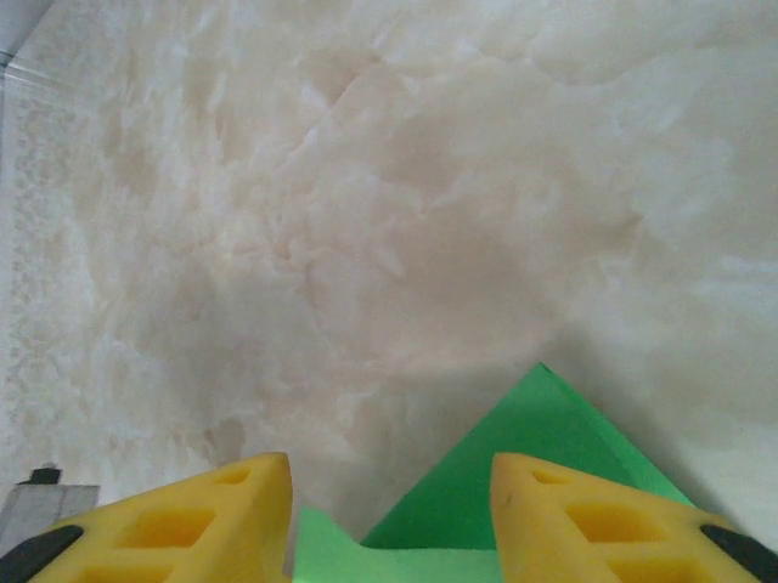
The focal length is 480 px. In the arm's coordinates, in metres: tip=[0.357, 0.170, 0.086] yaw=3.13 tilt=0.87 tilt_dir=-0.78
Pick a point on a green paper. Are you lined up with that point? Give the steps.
Green paper: pixel (541, 419)
Where the gripper would land if lowered vertically: (537, 431)
Offset right in the image ≈ 0.001 m
Offset up in the image ≈ 0.004 m
Image right, in the arm's axes = (cos(yaw), sin(yaw)) = (cos(3.13), sin(3.13)) = (-1.000, 0.012)
Image up, in the arm's axes = (-sin(yaw), cos(yaw)) = (-0.012, -1.000)
Move = offset right * image right + offset up * image up = 0.001 * (-1.000, 0.012) + 0.004 * (-0.012, -1.000) = (-0.001, -0.004) m
Goal = tip + move = (0.357, 0.170) + (-0.001, -0.004) = (0.356, 0.166) m
Distance to move = sqrt((-0.001)^2 + (-0.004)^2) = 0.004 m
Lined up (within 0.02 m)? 0.004 < 0.02, so yes
